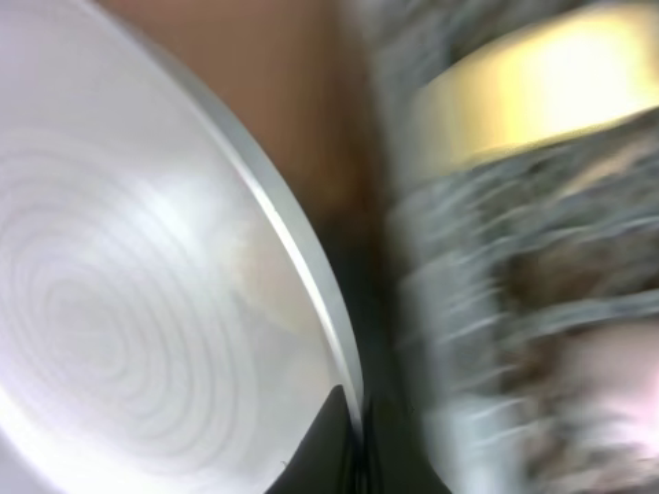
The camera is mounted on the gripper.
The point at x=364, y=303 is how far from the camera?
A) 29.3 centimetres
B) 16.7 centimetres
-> A)
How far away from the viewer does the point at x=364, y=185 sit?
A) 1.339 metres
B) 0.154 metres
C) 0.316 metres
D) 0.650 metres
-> C)
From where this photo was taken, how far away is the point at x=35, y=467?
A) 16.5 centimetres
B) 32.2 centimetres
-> A)
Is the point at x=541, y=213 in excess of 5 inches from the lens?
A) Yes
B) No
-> A)
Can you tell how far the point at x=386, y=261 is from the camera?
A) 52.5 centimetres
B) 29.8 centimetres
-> B)
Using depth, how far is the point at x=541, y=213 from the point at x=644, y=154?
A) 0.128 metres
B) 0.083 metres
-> B)
